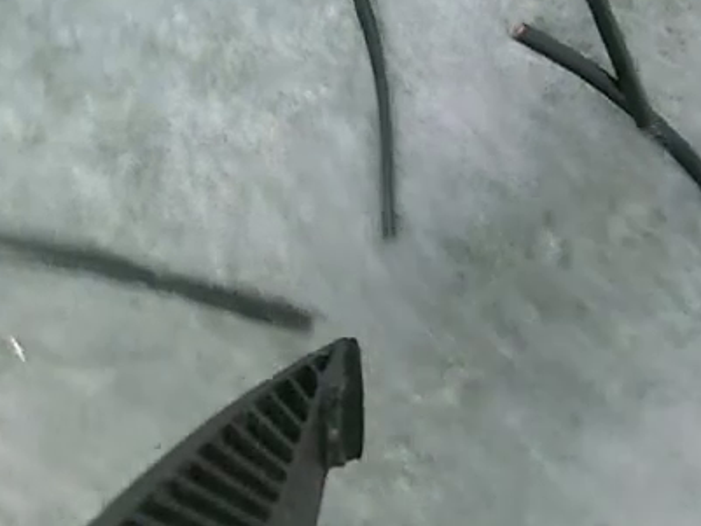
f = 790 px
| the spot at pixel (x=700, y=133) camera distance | 208 millimetres |
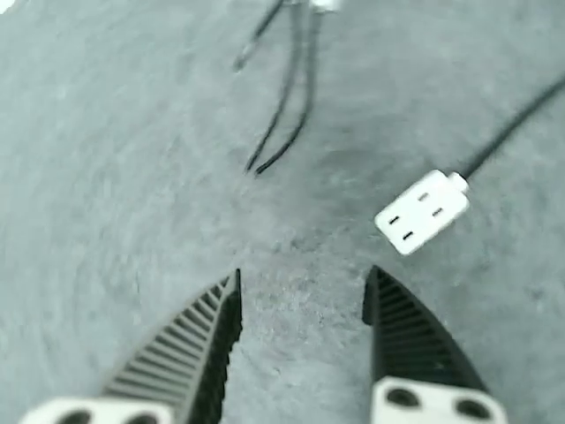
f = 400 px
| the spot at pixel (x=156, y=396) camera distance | 79 millimetres |
